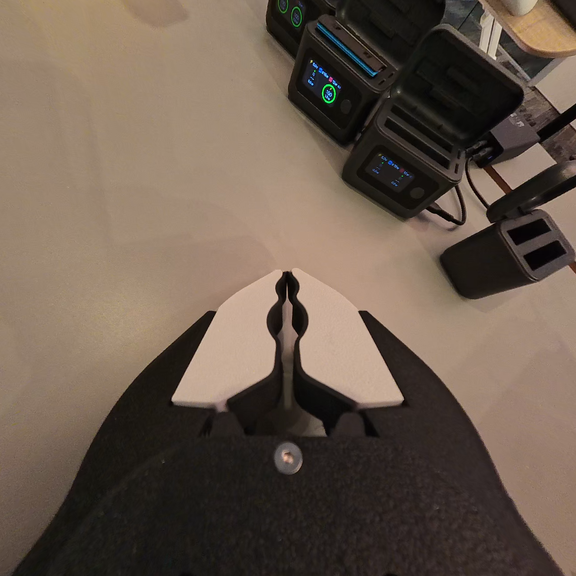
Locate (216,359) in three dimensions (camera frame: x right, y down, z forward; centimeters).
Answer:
(-2.2, 2.2, 7.5)

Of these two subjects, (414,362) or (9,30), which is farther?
(9,30)

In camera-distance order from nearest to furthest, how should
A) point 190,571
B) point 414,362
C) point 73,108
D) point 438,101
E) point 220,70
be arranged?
point 190,571 < point 414,362 < point 73,108 < point 438,101 < point 220,70

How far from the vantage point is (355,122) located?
19.8 centimetres

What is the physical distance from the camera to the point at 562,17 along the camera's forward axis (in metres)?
0.183

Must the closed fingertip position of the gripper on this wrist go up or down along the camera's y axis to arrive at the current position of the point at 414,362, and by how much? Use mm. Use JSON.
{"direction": "down", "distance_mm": 32}

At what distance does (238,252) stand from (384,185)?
0.128 meters

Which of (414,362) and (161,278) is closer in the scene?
(414,362)

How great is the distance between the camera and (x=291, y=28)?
0.225 m

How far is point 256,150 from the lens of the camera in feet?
0.616

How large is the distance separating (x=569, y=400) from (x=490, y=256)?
5.93 inches

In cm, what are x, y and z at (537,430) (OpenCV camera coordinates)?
(18.6, 10.7, 18.1)

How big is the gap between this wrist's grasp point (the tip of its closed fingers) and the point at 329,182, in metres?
0.103

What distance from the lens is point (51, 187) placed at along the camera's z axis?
13.3 cm

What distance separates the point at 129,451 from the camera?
0.177 feet

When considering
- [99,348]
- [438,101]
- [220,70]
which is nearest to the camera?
[99,348]

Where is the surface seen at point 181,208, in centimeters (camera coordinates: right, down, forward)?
(-6.7, -5.0, 15.3)

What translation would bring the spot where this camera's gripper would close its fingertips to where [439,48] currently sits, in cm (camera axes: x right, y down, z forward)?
(9.5, -14.2, 0.8)

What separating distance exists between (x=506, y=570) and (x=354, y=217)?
18.9 cm

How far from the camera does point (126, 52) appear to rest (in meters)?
0.179

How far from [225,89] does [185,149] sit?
7.5 cm

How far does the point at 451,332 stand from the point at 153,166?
244mm

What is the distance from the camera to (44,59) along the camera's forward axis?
15.7 centimetres

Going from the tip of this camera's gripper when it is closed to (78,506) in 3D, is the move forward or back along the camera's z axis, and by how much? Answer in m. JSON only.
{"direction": "back", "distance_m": 0.098}

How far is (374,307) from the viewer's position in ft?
0.567

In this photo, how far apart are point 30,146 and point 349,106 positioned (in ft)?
0.693

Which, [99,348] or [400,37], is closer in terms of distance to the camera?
[99,348]
